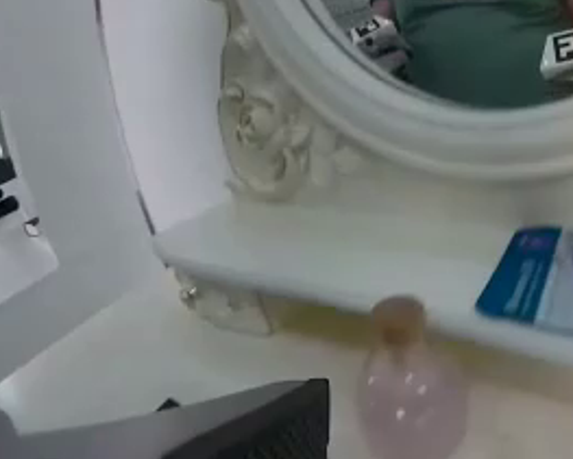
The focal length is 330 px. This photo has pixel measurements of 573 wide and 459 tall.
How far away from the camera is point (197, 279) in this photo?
14.37 inches

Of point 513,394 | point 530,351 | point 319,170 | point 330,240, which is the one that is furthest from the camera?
point 319,170

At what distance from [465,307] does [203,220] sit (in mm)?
355

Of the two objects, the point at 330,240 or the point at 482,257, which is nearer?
the point at 482,257

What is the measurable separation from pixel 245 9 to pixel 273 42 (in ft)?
0.18

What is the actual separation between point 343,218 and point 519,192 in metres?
0.18

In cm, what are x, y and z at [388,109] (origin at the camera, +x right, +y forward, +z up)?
(7.6, 25.0, 9.8)

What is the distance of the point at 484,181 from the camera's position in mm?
213

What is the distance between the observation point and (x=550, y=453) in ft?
0.45

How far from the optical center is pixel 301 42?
0.951 feet

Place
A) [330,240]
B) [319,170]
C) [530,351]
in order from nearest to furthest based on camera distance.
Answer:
[530,351], [330,240], [319,170]

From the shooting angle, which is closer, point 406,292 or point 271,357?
point 406,292

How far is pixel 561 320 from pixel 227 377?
0.29 metres

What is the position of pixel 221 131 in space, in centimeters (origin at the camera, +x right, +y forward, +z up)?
(-8.7, 44.1, 12.2)

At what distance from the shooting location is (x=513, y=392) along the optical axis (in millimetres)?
185

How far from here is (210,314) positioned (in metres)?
0.38

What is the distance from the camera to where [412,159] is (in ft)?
0.82

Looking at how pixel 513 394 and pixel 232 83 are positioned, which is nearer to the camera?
pixel 513 394

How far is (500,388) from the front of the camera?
19.4 cm

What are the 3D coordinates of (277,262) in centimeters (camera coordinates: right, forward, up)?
(-0.8, 29.4, -2.7)

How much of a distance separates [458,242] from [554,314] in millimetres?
110

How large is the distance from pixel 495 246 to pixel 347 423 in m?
0.18

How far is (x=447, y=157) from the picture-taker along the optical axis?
0.23 metres
